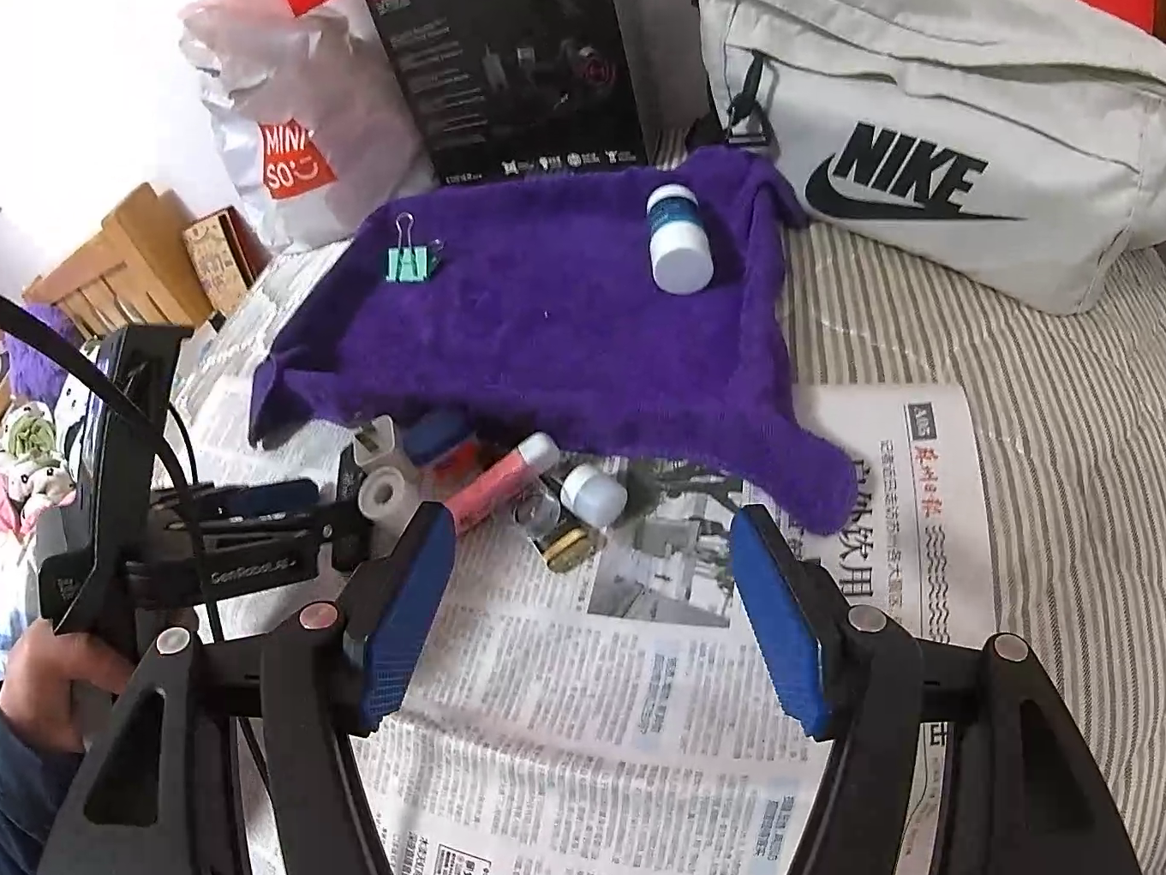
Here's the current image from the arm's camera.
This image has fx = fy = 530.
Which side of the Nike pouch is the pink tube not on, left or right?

Right.

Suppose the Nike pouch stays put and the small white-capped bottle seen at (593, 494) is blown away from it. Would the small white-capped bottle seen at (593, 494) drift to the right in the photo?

No.

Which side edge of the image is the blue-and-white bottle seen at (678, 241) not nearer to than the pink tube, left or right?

Left.

